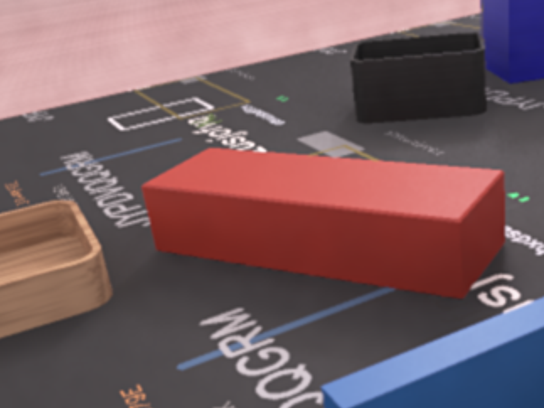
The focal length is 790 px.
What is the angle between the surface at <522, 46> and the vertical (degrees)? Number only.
0
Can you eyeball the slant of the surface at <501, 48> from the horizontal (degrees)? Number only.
90
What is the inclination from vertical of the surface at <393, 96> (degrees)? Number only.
0
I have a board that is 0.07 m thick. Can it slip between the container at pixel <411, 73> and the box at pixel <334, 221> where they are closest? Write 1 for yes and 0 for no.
1
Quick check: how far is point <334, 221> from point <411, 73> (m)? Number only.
0.17
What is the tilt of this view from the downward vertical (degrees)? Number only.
68
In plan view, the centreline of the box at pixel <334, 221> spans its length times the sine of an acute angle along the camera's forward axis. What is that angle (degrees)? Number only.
33
